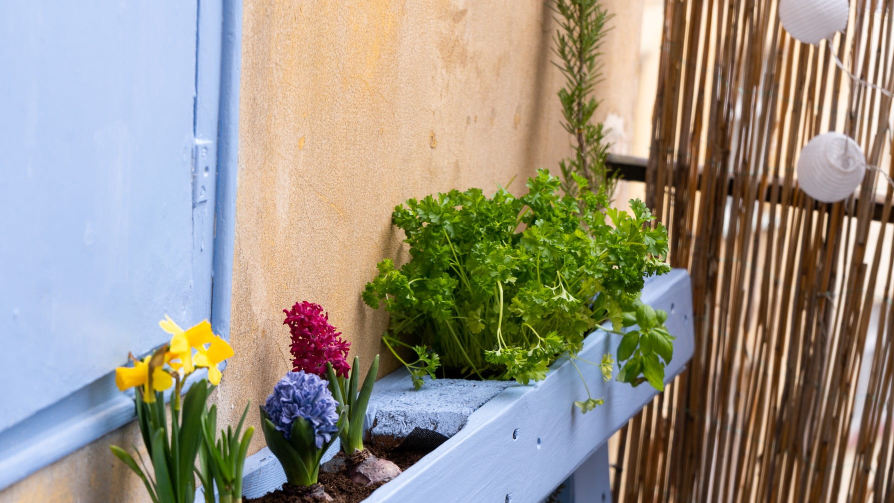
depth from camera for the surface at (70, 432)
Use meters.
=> 1.043 meters
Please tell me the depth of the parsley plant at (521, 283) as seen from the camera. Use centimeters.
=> 143.0 centimeters
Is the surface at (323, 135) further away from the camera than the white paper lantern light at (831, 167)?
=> No
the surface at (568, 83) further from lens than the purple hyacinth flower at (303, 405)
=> Yes
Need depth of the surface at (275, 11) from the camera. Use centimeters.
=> 119.6 centimeters
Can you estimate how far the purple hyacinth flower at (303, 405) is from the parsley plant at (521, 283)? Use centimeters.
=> 35.2 centimeters
